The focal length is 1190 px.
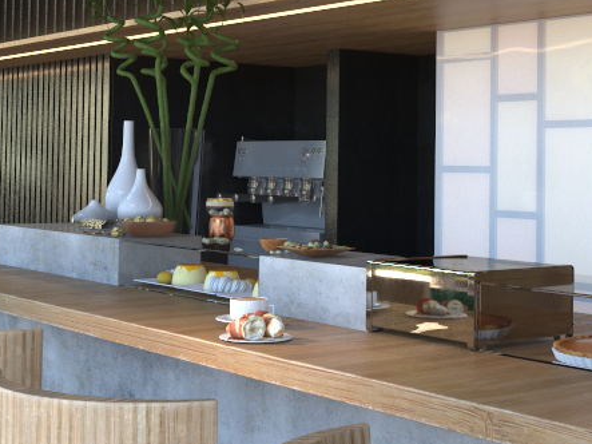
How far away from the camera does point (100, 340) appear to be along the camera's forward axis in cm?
401

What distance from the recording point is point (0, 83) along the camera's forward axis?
24.7 ft

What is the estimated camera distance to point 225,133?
678 centimetres

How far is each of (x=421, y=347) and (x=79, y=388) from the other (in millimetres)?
1828

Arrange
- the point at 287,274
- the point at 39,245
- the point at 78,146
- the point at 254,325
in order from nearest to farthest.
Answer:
1. the point at 254,325
2. the point at 287,274
3. the point at 39,245
4. the point at 78,146

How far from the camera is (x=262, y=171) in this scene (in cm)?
644

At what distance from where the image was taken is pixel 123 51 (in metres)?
6.21

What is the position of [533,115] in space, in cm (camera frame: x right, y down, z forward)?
(93, -42, 459)

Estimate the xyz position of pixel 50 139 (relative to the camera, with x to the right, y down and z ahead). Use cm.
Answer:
(-142, -48, 694)

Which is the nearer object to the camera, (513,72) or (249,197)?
(513,72)

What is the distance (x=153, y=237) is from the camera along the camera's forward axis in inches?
154

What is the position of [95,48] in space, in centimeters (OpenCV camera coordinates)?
(-103, -89, 608)

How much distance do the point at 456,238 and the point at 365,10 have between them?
1123mm

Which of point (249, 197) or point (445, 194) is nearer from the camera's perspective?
point (445, 194)

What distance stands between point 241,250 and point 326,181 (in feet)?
8.61

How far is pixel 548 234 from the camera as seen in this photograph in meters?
4.55

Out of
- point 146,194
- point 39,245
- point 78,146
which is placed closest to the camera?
point 146,194

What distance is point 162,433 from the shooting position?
66.6 inches

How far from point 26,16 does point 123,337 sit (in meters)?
3.39

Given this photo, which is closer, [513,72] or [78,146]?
[513,72]

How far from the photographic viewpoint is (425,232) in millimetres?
6151

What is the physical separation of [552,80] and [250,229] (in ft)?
7.94

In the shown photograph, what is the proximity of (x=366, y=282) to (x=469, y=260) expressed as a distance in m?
0.26
